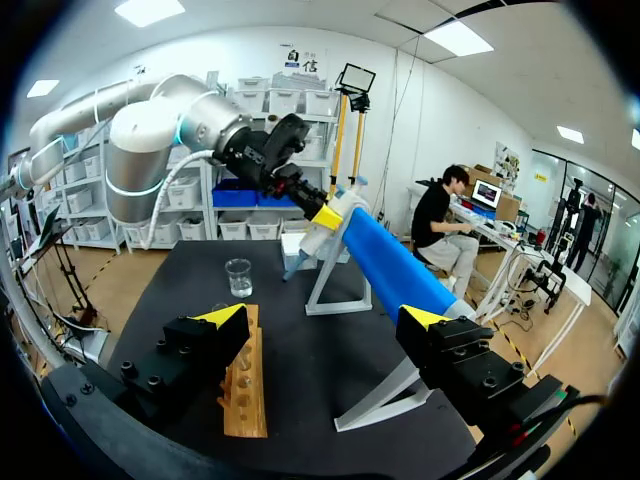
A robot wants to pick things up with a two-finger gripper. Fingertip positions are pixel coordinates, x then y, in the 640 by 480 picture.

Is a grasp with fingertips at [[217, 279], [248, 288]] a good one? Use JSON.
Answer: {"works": false, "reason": "slips"}

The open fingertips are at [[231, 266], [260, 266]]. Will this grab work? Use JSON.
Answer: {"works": false, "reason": "slips"}

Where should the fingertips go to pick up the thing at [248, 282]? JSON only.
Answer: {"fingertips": [[223, 277], [255, 272]]}

